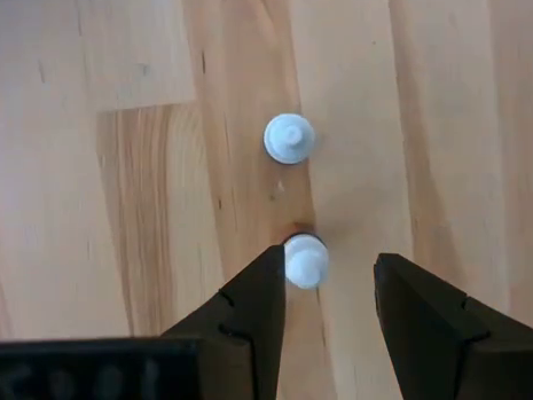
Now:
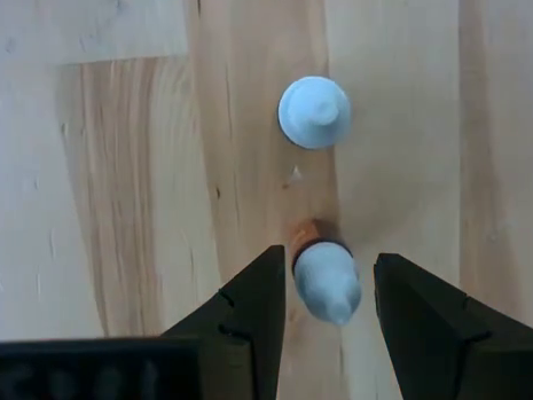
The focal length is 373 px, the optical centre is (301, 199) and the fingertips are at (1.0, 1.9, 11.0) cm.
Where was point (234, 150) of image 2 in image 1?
[231, 171]
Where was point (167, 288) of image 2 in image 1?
[180, 282]
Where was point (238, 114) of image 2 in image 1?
[234, 143]
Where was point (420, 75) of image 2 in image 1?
[370, 109]
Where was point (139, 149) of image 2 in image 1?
[158, 173]
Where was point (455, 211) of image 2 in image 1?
[407, 211]
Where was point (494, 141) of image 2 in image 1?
[431, 156]
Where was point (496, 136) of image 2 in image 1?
[432, 152]
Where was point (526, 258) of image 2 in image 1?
[467, 247]
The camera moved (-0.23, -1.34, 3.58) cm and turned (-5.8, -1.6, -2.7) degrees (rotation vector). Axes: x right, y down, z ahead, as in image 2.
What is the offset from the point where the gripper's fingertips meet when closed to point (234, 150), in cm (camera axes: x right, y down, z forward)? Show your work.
Match in image 1: (231, 171)
Lens distortion: small
Without the rotation = (231, 171) rotated by (5.8, 1.6, 2.7) degrees = (243, 130)
Parallax in y = 130 − 150 = -20 px
Pixels from centre = 130 − 199 = -69 px
Depth = (focal length × move down − pixels from centre × move ahead) / parallax = (373 × (-1.34) − (-69) × 3.58) / (-20) = (-499.82 − (-247.02)) / (-20) = -252.8 / (-20) = 12.6 cm
Right of the camera = (x − centre x) × depth / focal length = (234 − 301) × 12.6 / 373 = -2.3 cm
Down from the camera = (y − centre y) × depth / focal length = (150 − 199) × 12.6 / 373 = -1.7 cm
Offset = (right, down, depth) − fingertips = (-2.3, -1.7, 12.6) − (1.0, 1.9, 11.0) = (-3.3, -3.6, 1.6) cm
Is that point where the fingertips would close? no
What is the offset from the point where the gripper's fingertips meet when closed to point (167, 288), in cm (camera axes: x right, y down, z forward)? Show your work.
Match in image 1: (180, 282)
Lens distortion: small
Without the rotation = (180, 282) rotated by (5.8, 1.6, 2.7) degrees = (190, 237)
Parallax in y = 237 − 288 = -51 px
Pixels from centre = 237 − 199 = 38 px
Depth = (focal length × move down − pixels from centre × move ahead) / parallax = (373 × (-1.34) − 38 × 3.58) / (-51) = (-499.82 − 136.04) / (-51) = -635.86 / (-51) = 12.5 cm
Right of the camera = (x − centre x) × depth / focal length = (167 − 301) × 12.5 / 373 = -4.5 cm
Down from the camera = (y − centre y) × depth / focal length = (288 − 199) × 12.5 / 373 = 3.0 cm
Offset = (right, down, depth) − fingertips = (-4.5, 3.0, 12.5) − (1.0, 1.9, 11.0) = (-5.5, 1.1, 1.5) cm
Is that point where the fingertips would close? no
